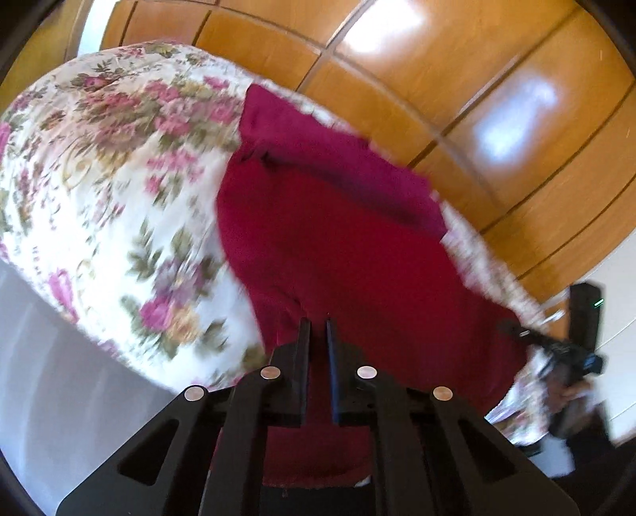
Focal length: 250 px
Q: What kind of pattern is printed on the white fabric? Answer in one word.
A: Floral
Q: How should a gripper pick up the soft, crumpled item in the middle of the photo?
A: Pinch a raised fold or an edge of the fabric and lift it gently.
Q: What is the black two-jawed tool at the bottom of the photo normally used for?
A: Gripping and picking up objects
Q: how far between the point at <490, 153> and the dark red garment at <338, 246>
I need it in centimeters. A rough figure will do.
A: 68
